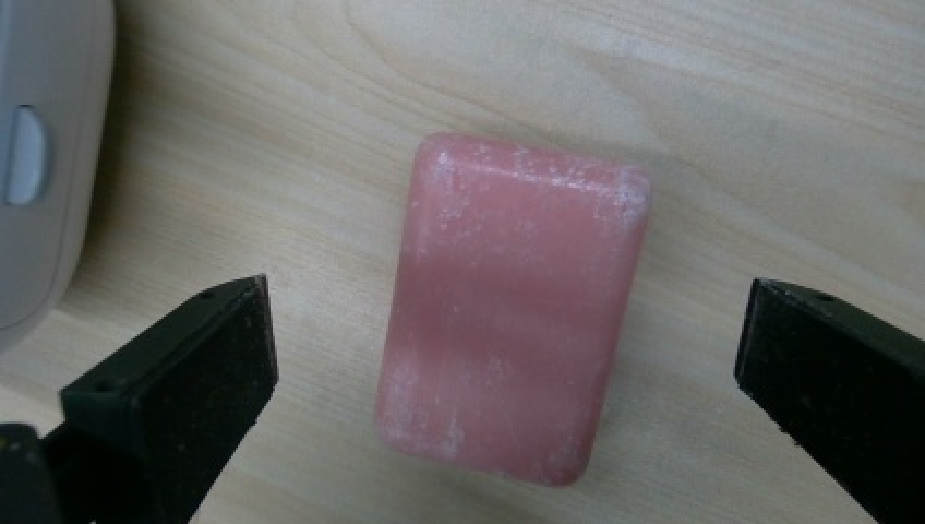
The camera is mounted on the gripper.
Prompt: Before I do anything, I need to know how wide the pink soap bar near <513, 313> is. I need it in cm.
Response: 5

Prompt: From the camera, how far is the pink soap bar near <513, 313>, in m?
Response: 0.10

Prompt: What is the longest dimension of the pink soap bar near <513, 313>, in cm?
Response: 7

